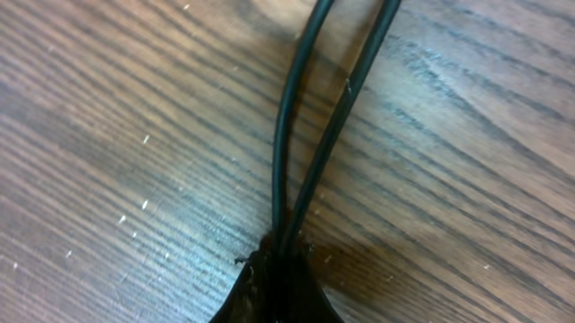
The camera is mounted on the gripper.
In this picture, how far from the camera is the surface at <558, 241>? In inches, please. Round it. The depth is 3 in.
Measure how far the surface at <247, 39> and the surface at <558, 241> are from each other. In inches, please. Round it. I get 4 in.
From this vantage point, how far off is the surface at <212, 44>? In inches, please. Round it. I'd say 3 in.
please estimate depth for the surface at <110, 157>
In inches, please. Round it. It's 4 in away.
What is the distance between the camera and the surface at <179, 73>? In inches, please. Round it. Around 4 in.
Camera distance of the surface at <516, 110>? In inches, please. Round it. About 3 in.
What is the Euclidean distance between the surface at <516, 110> and the surface at <110, 157>? In inches, please. Round it. I'd say 5 in.
